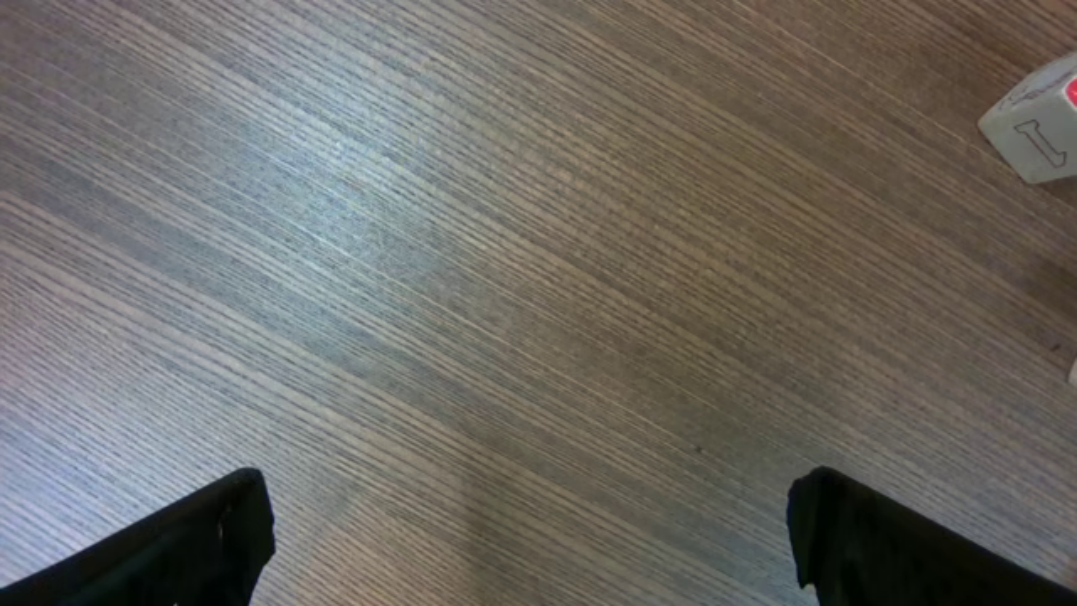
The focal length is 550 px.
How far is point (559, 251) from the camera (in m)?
0.192
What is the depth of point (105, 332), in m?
0.187
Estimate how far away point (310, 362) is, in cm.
18.9
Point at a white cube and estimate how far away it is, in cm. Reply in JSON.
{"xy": [1030, 123], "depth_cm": 17.6}
